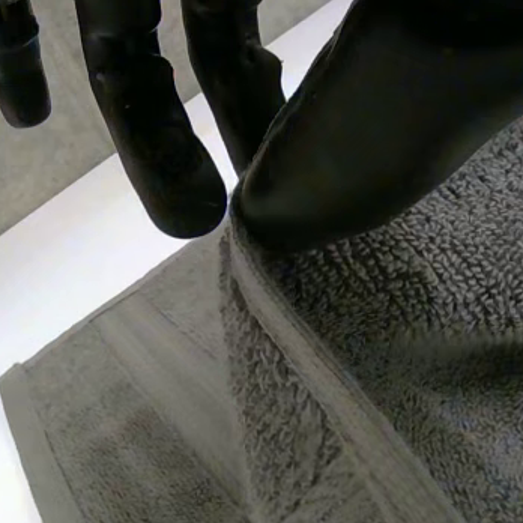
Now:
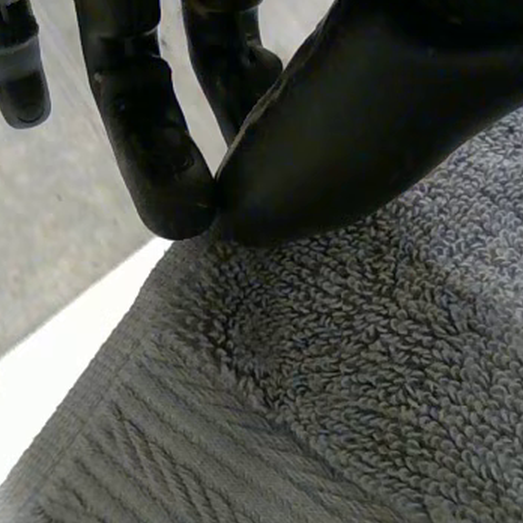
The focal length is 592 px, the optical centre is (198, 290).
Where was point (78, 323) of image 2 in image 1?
[38, 230]
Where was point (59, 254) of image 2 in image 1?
[24, 171]
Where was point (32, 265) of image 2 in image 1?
[2, 179]
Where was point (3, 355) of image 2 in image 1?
out of view
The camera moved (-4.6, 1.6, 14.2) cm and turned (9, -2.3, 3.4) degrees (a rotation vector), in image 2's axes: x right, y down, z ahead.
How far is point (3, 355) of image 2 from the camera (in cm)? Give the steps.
In image 1: out of view, so can't triangulate
Depth: about 54.5 cm
